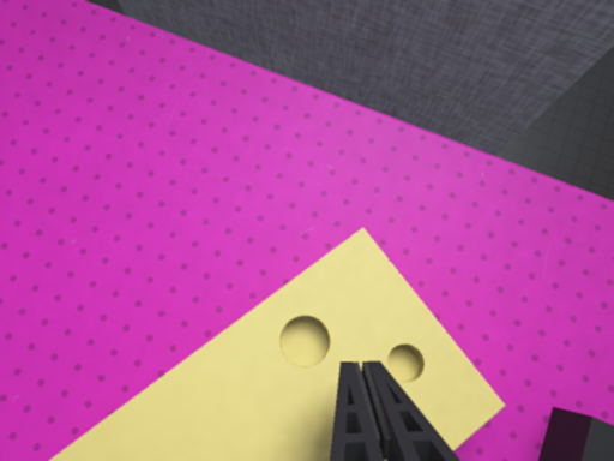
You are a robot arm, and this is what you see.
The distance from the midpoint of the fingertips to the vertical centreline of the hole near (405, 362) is 2.1 cm.
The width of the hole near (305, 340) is 2.0 cm.
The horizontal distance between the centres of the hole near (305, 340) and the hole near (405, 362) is 4.0 cm.
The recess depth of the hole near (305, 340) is 0.8 cm.
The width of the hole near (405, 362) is 1.4 cm.
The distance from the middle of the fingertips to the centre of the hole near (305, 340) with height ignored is 2.0 cm.
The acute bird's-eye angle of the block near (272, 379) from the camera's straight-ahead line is 50 degrees.
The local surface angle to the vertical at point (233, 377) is 90 degrees.
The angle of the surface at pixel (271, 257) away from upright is 90 degrees.
